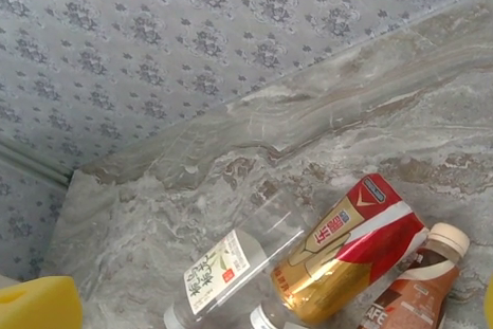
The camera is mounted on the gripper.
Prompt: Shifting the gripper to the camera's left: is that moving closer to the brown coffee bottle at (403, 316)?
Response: no

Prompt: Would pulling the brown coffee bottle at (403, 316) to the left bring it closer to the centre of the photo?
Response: yes

